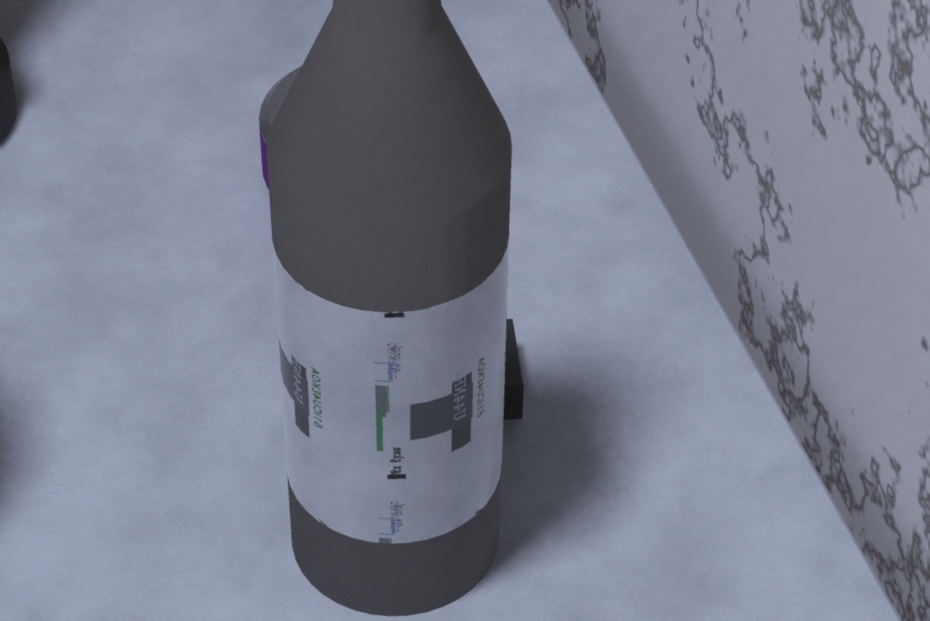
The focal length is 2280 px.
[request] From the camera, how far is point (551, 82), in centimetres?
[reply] 102.6
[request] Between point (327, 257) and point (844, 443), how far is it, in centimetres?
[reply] 26.6
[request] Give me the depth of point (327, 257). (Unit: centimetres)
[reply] 69.3
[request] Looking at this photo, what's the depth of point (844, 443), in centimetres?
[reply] 87.1
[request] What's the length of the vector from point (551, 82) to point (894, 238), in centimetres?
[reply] 27.3
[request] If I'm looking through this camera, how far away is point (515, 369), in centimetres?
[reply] 86.9
